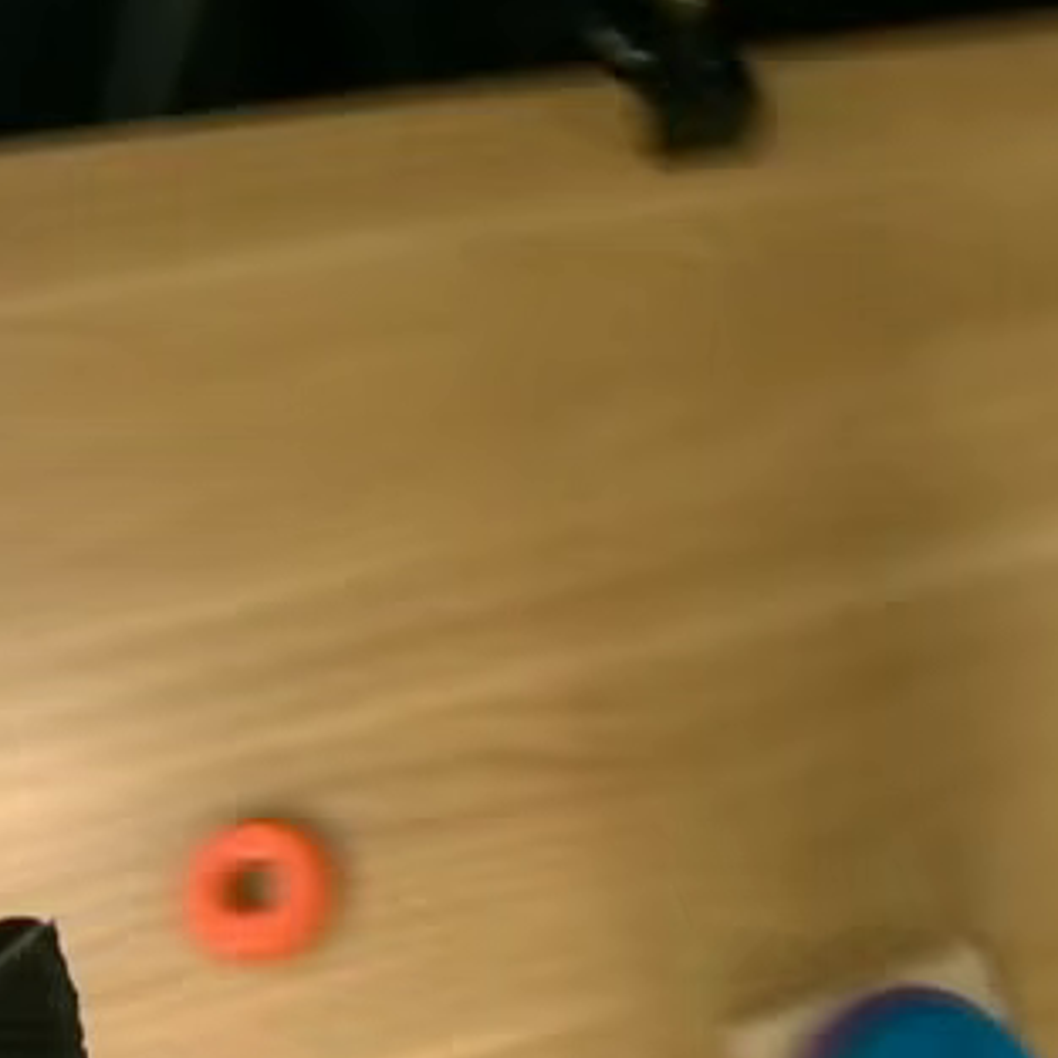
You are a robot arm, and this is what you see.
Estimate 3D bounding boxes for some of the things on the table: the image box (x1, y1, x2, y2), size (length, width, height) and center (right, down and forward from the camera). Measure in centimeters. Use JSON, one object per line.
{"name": "red ring", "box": [186, 821, 338, 963], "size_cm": [4.0, 3.8, 1.9], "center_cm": [-7.8, 10.8, 40.2]}

